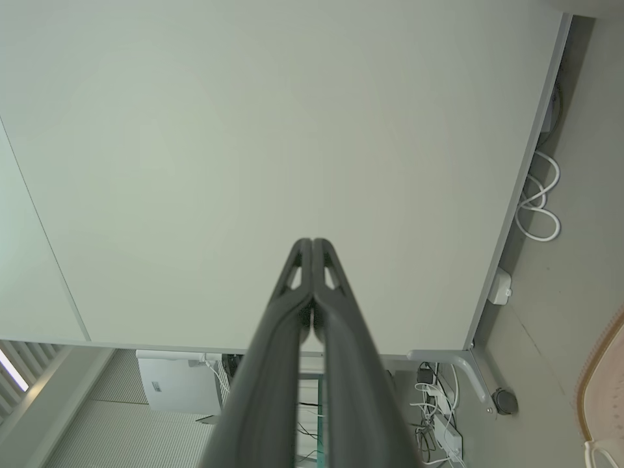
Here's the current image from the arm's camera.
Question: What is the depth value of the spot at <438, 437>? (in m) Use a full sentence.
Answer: The distance between the lens and the spot at <438, 437> is 1.306 metres.

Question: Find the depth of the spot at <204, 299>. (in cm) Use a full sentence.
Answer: The spot at <204, 299> sits 90.2 centimetres from the camera.

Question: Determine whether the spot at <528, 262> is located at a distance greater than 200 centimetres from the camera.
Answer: No.

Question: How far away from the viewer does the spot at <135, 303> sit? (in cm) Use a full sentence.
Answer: The spot at <135, 303> is at a depth of 91.4 centimetres.

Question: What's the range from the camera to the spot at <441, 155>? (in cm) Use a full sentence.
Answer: The distance from the camera to the spot at <441, 155> is 68.2 centimetres.

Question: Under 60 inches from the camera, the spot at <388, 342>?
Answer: Yes.

